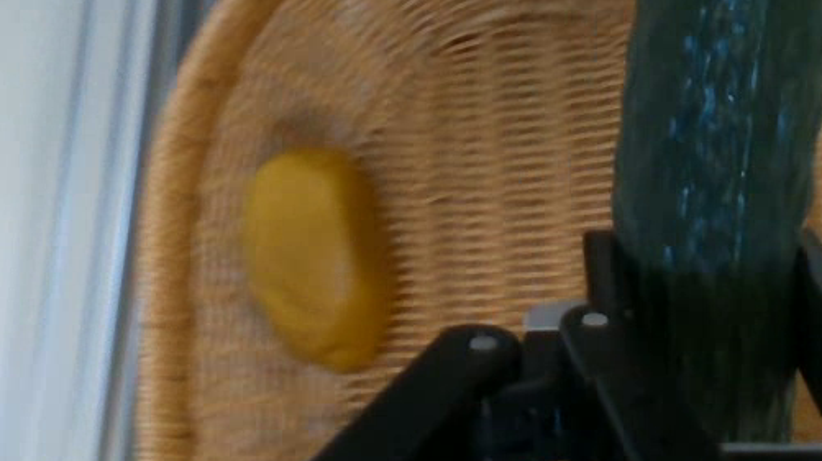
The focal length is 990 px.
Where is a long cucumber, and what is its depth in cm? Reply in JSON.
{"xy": [742, 50], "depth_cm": 15.0}
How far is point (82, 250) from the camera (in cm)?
51.5
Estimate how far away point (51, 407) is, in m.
0.500
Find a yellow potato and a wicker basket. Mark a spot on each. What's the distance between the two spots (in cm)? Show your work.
Yellow potato: at (317, 253), depth ≈ 37.8 cm
Wicker basket: at (484, 50), depth ≈ 42.1 cm
Offset across the image ≈ 10.2 cm
Depth offset = 42.1 − 37.8 = 4.3 cm
Total distance = √(offset across the image² + depth offset²) = √(10.2² + 4.3²) = 11.1 cm
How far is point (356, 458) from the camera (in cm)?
10.9
